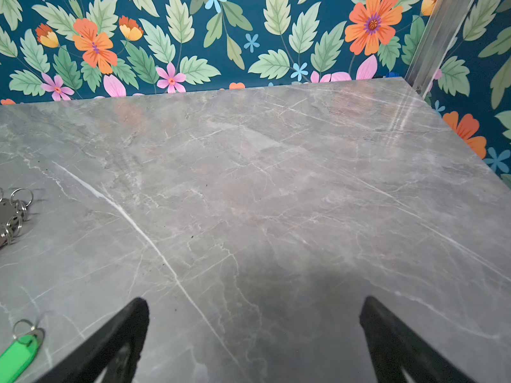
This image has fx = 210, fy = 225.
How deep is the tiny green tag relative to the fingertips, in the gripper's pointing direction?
around 2.5 cm

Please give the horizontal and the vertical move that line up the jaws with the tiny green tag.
left: 16.5 cm, down: 8.2 cm

